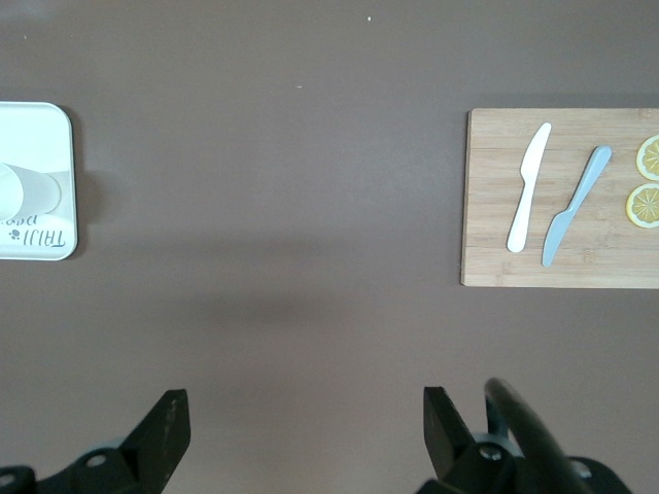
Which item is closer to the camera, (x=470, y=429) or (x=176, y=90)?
(x=176, y=90)

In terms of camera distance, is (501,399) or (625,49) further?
(625,49)

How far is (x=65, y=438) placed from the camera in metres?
0.62

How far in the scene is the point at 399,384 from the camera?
0.58 metres

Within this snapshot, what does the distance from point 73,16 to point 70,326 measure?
0.44m

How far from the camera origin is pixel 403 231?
21.92 inches

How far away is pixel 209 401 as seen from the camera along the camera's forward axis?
59.9 centimetres

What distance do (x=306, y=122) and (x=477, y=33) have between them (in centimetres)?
25.4

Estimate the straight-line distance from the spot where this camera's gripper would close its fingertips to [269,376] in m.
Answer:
0.45

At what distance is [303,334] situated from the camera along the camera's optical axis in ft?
1.91

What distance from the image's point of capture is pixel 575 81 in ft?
1.72

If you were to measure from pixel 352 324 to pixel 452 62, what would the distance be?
38.4 centimetres

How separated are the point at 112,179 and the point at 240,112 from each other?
0.679 feet

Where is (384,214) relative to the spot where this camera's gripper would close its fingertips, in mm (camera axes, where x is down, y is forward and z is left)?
(-107, 391, -84)

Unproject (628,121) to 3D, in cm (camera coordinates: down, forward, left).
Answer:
(-16.5, 51.3, -38.6)

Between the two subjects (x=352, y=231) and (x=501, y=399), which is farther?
(x=352, y=231)

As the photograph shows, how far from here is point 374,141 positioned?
543 mm

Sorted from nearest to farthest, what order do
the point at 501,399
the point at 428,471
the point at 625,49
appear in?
the point at 501,399 → the point at 625,49 → the point at 428,471

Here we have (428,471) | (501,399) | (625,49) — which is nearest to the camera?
(501,399)

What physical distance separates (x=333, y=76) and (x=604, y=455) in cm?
67.5

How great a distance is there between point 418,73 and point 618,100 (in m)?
0.27

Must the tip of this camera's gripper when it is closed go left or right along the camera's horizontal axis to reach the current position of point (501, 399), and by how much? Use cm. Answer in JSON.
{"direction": "right", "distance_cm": 5.8}

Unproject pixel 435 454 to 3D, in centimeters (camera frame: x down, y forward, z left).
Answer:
(6.7, 12.9, -3.3)

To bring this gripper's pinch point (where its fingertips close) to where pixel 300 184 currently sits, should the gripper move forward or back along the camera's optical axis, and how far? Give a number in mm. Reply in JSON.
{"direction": "forward", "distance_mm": 390}

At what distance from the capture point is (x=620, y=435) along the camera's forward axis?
1.907ft

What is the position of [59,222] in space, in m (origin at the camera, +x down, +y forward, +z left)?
(-0.037, 0.570, 0.394)

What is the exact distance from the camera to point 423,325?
1.877 ft
